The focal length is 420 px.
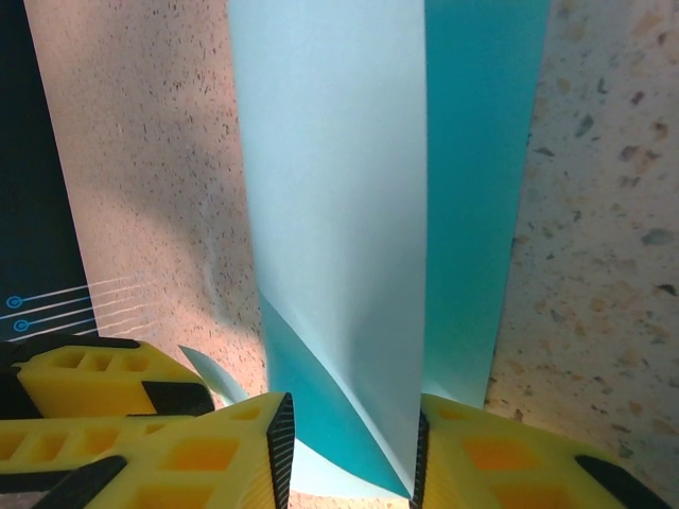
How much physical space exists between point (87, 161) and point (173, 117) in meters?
0.260

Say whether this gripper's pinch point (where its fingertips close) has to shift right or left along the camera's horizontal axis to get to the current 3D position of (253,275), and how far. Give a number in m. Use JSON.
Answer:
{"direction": "left", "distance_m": 0.038}

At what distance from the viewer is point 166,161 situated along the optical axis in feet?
0.735

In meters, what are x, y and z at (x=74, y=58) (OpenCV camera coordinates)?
(-0.224, -0.168, 0.345)

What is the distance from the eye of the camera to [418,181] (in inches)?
3.69

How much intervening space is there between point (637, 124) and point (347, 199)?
0.216 feet

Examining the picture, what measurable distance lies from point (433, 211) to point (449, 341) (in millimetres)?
31

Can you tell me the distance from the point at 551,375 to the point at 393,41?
7.7cm

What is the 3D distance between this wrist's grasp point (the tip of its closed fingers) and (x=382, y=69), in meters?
0.078

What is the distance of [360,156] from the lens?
105 millimetres

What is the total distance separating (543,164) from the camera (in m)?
0.073

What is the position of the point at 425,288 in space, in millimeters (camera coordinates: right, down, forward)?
(20, 7, 99)

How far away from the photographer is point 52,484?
0.102m

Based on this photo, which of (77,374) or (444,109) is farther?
(77,374)

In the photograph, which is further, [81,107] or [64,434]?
[81,107]

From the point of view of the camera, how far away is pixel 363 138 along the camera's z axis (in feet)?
0.339

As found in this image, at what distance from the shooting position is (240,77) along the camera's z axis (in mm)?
140

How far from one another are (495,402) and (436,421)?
0.025 metres

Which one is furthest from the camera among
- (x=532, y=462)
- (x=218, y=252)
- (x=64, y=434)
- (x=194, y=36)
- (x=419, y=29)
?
(x=218, y=252)

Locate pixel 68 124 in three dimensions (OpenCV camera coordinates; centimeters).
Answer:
(-29.3, -14.4, 44.2)

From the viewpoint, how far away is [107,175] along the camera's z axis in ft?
1.130

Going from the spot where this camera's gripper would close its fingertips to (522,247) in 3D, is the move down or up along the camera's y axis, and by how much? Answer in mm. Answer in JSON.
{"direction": "up", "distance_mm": 37}

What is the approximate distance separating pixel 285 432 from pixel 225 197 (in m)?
0.117

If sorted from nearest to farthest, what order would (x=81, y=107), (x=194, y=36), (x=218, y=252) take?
(x=194, y=36)
(x=218, y=252)
(x=81, y=107)

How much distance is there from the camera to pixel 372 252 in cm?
10.9

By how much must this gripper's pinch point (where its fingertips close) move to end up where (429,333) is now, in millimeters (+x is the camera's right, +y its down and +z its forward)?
(20, -16, 9)

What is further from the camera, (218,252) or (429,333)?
(218,252)
